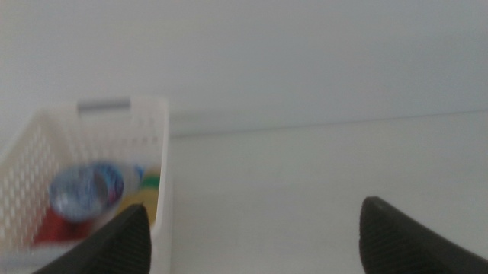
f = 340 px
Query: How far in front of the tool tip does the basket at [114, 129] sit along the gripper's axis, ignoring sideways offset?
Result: ~15.0 inches
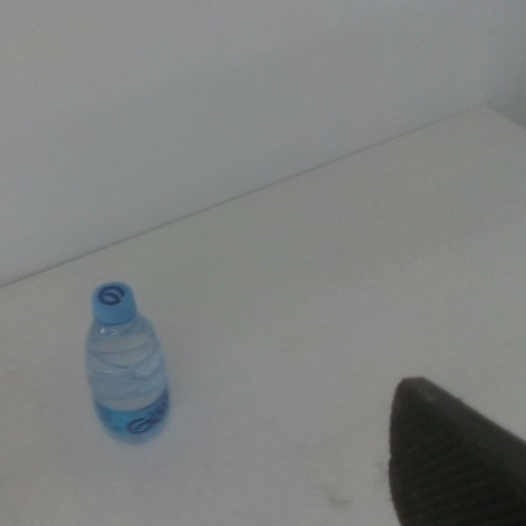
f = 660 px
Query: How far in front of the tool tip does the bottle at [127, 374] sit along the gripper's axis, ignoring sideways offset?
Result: ~13.5 inches
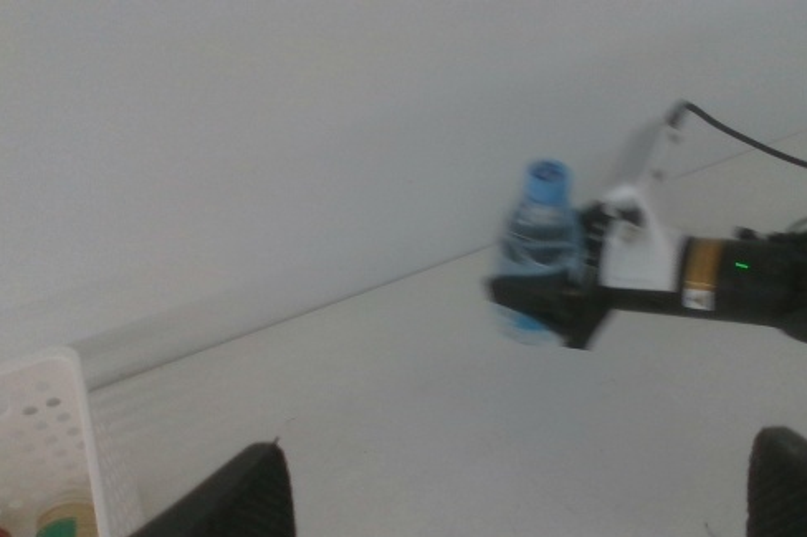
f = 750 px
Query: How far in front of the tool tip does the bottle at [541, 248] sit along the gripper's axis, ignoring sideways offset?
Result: ~14.8 inches
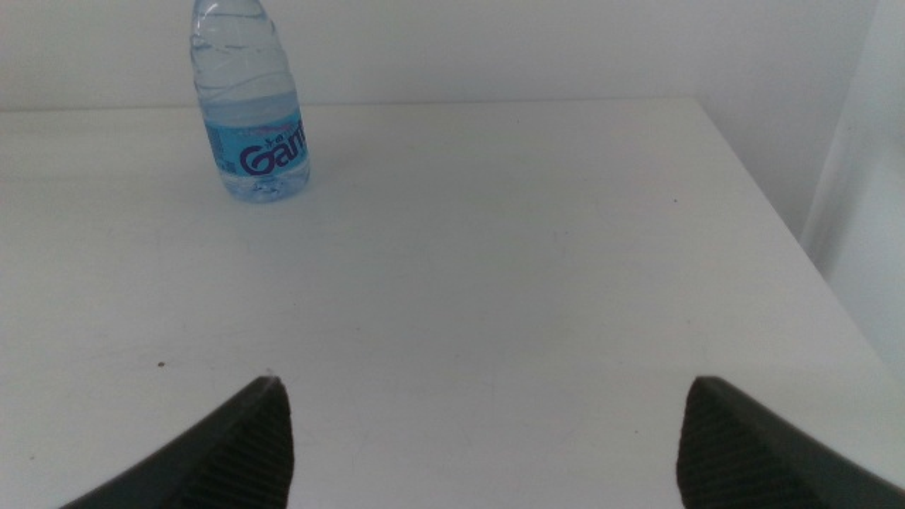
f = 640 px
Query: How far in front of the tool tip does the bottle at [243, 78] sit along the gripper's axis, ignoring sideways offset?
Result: ~13.3 inches
